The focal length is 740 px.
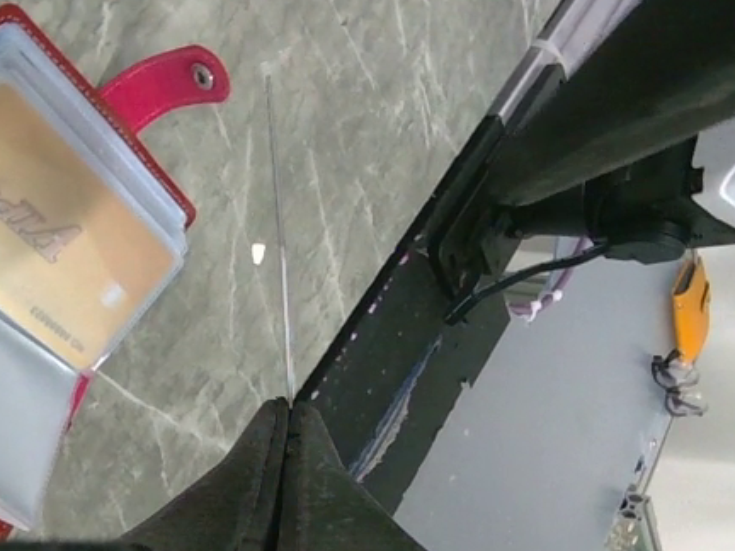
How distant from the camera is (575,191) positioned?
453 mm

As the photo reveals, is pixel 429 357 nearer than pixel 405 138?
No

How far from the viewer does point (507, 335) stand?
1.779ft

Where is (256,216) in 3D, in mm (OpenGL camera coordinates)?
(-51, 26, -336)

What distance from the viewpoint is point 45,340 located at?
24.2 cm

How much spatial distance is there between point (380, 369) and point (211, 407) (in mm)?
124

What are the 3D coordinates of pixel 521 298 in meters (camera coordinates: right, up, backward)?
(0.111, -0.018, -0.542)

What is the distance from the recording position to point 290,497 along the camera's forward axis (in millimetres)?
92

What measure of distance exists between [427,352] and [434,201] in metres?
0.09

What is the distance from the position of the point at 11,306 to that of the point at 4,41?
83mm

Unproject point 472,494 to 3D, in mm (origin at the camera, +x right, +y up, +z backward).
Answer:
(75, -158, -526)

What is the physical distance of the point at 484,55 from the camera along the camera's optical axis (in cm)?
47.8

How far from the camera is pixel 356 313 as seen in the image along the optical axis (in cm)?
40.9

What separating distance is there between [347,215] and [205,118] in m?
0.10

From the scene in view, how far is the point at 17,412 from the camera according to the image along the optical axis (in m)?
0.23

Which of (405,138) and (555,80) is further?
(555,80)

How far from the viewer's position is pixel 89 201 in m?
0.24

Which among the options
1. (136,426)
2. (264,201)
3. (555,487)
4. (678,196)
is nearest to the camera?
(136,426)

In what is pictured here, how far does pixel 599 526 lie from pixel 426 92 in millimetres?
530

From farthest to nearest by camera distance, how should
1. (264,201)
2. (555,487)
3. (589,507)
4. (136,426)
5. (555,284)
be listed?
(589,507) > (555,487) > (555,284) > (264,201) > (136,426)

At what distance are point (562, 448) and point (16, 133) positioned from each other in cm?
54.7

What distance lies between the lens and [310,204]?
0.36 meters
